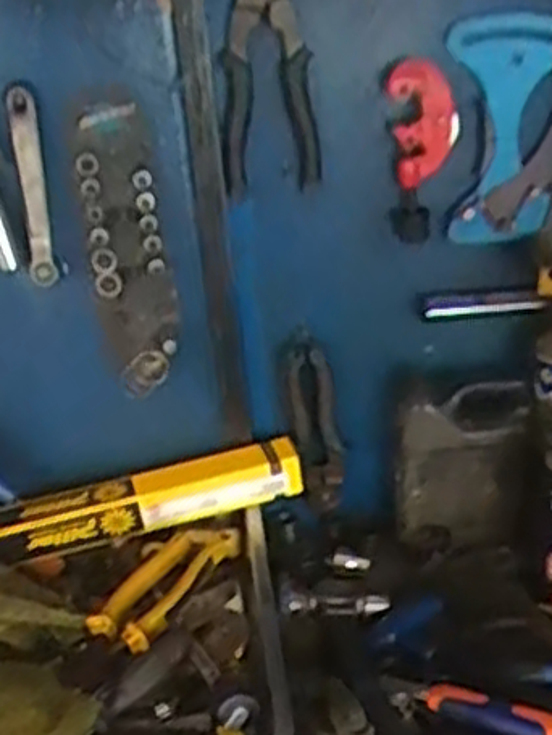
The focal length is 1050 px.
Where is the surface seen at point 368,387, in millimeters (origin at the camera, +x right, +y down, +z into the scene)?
(89, 19, 1008)

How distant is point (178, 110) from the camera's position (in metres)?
0.891

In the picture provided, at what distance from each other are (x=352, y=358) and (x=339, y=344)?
0.065ft

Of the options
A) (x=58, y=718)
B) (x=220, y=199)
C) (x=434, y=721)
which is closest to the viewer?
(x=58, y=718)

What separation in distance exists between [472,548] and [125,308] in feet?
1.373

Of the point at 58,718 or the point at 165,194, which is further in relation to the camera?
the point at 165,194

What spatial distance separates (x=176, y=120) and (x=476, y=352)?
350 mm

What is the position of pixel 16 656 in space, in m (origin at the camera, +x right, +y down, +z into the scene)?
(-0.203, 0.227, 0.818)

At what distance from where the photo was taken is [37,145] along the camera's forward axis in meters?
0.885

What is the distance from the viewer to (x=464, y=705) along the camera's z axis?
0.799m

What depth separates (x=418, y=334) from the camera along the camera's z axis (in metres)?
0.991

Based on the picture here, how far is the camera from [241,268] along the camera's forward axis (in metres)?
0.957

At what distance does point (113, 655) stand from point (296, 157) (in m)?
0.445

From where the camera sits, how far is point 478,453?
1003 millimetres

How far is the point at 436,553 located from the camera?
39.69 inches

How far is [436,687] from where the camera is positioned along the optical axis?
2.692ft

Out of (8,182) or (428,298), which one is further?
(428,298)

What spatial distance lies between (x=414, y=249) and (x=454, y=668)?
0.374 meters

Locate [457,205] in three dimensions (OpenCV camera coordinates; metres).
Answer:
(0.161, -0.143, 0.938)

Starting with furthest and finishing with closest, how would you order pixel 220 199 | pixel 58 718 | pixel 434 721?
1. pixel 220 199
2. pixel 434 721
3. pixel 58 718

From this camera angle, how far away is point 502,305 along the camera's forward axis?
986mm

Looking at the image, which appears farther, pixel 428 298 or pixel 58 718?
pixel 428 298

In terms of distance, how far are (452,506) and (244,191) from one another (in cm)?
36.7
